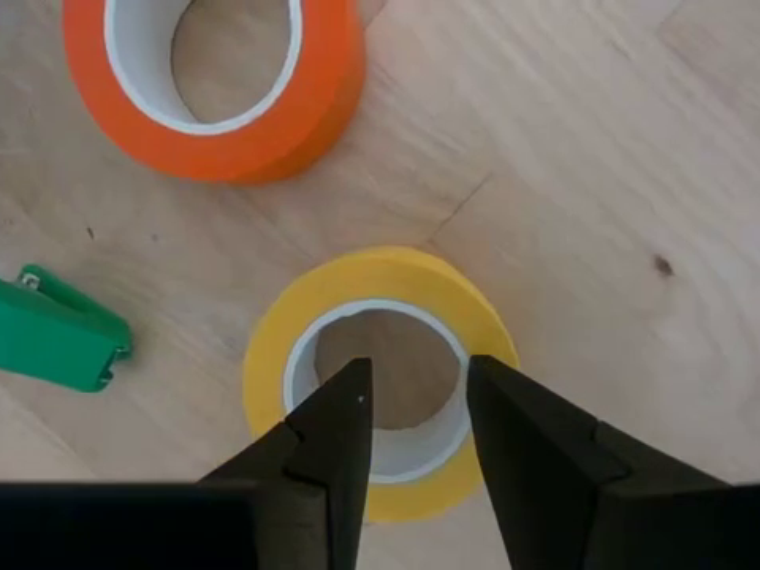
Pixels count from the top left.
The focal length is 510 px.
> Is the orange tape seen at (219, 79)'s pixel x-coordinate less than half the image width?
Yes.
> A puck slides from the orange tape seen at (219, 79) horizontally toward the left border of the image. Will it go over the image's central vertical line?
No.
